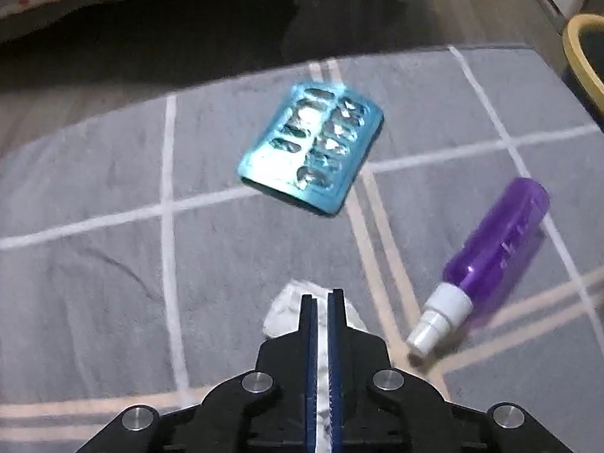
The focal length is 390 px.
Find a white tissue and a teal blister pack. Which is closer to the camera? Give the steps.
White tissue: at (283, 307), depth ≈ 20.2 cm
Teal blister pack: at (311, 147), depth ≈ 24.7 cm
Comparison: 20.2 < 24.7
Answer: white tissue
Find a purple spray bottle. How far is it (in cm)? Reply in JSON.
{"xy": [493, 254], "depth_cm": 19.1}
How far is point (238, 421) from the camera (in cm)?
6.5
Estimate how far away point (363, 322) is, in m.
0.200
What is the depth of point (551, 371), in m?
0.183
